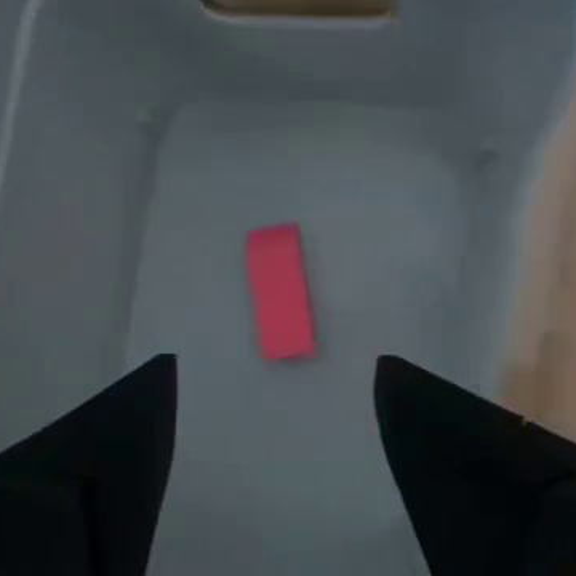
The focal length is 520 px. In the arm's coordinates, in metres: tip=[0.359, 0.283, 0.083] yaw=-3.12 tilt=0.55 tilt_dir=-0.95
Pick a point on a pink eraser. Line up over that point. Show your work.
Pink eraser: pixel (285, 330)
Going straight down, the gripper lands at: (345, 366)
Gap right in the picture ≈ -0.020 m
Gap up in the picture ≈ 0.013 m
Picture right, in the arm's axes = (cos(yaw), sin(yaw)) = (cos(-3.12), sin(-3.12)) = (-1.000, -0.022)
Picture up, in the arm's axes = (-sin(yaw), cos(yaw)) = (0.022, -1.000)
Move = gap right × picture right + gap up × picture up = -0.020 × (-1.000, -0.022) + 0.013 × (0.022, -1.000) = (0.020, -0.013) m
New position = tip + move = (0.359, 0.283) + (0.020, -0.013) = (0.379, 0.270) m
Distance to move = √(0.020² + (-0.013)²) = 0.024 m
Already lined up (within 0.02 m)? 0.024 ≥ 0.02, so no
